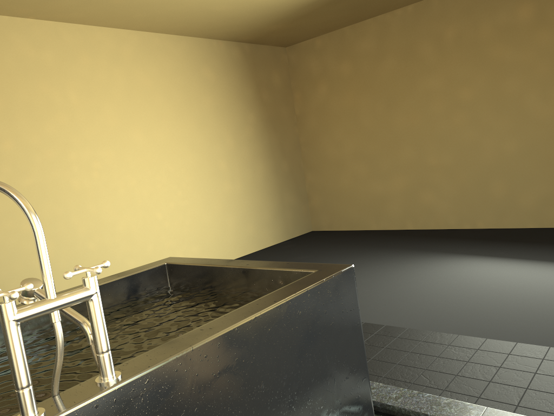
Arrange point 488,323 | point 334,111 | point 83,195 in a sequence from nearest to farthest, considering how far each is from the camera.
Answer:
point 488,323, point 83,195, point 334,111

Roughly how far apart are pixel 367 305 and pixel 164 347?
2.54 meters

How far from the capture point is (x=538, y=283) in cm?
340

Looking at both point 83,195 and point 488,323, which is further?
point 83,195

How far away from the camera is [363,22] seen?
5983 mm

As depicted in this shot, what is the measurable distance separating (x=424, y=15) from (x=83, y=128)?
3.92 metres

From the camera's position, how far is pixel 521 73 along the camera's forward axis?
16.2ft

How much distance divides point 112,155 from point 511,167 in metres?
4.16

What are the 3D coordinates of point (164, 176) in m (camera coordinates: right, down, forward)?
(-1.20, -0.26, 5.15)

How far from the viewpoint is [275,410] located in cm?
134

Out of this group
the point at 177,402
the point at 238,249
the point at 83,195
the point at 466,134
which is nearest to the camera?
the point at 177,402

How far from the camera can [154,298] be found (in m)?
2.08

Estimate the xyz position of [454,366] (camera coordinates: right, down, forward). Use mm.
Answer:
(884, 826, 2394)

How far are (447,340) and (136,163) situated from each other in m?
3.45

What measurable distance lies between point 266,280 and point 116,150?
3.38m

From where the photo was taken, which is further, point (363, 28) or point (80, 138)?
point (363, 28)

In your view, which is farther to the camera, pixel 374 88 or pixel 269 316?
pixel 374 88

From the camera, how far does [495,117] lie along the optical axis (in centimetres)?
518

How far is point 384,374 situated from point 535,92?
12.4ft

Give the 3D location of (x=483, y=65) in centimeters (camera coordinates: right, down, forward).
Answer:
(222, -145, 517)

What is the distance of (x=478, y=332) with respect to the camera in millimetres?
2742

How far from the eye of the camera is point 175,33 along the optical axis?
5284 millimetres

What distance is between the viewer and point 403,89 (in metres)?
5.79
